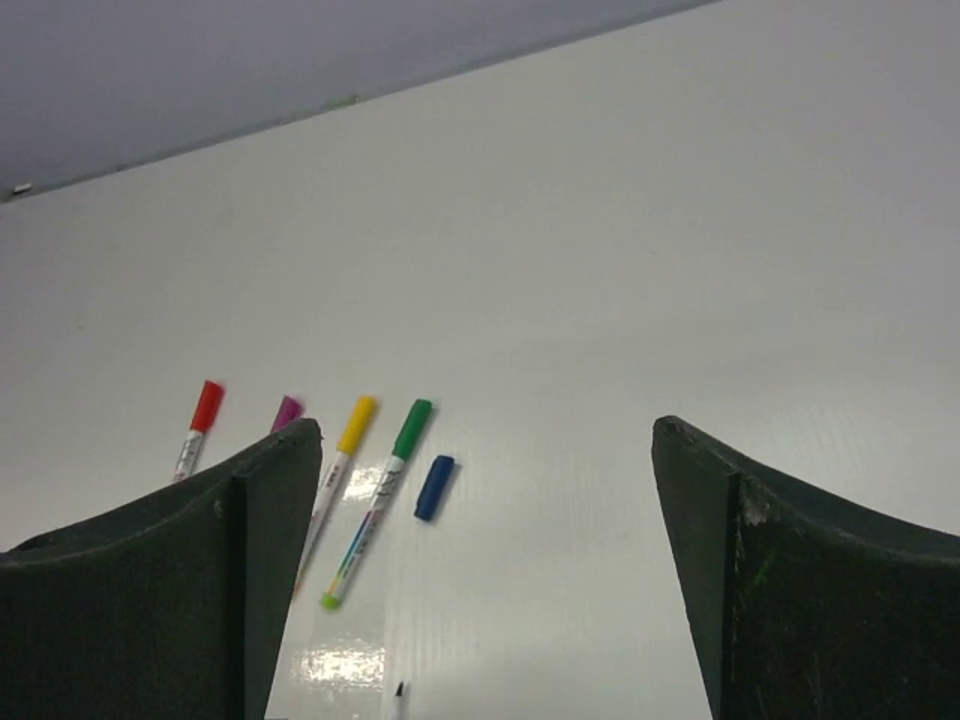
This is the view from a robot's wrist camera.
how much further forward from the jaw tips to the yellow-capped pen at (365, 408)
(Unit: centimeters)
15.2 cm
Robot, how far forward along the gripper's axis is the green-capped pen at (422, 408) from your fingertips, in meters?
0.143 m
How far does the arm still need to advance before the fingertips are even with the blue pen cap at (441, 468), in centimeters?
10.0 cm
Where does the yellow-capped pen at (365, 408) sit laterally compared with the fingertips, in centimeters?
Left by 8.5 cm
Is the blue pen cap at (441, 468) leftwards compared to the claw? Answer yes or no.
Yes
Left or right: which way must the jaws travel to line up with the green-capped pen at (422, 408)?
Left
